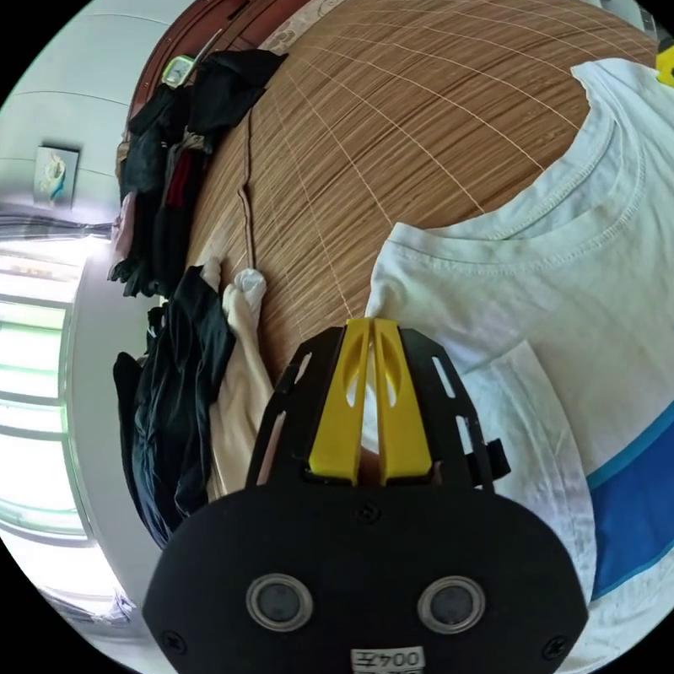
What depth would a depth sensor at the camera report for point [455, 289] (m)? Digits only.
0.155
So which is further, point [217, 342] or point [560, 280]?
point [217, 342]
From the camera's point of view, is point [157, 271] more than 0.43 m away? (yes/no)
yes
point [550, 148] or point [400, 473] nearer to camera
point [400, 473]
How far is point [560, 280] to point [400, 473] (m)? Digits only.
0.152
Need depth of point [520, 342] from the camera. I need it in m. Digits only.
0.125
